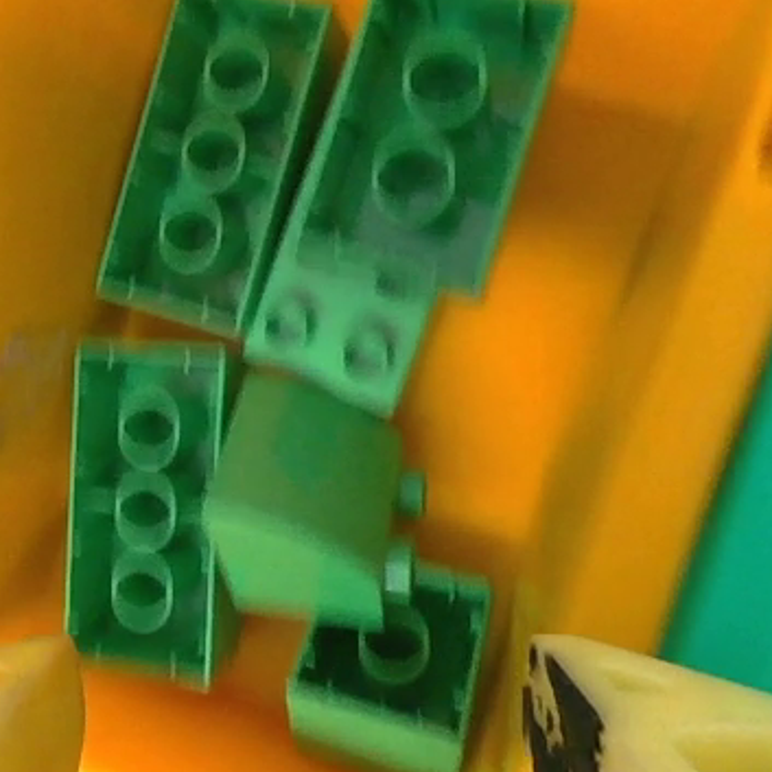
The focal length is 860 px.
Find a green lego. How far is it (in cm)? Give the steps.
Location: (381, 698)
Edge pixels: (305, 648), (476, 686)
Size in the image = sqrt((476 - 305)^2 + (686 - 648)^2) = 175 px
Physical size ≈ 3.1 cm
Distance = focal length * physical size / size in the image = 860 * 3.1 / 175 = 15.2 cm
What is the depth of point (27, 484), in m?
0.175
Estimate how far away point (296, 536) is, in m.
0.143
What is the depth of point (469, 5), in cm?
14.3
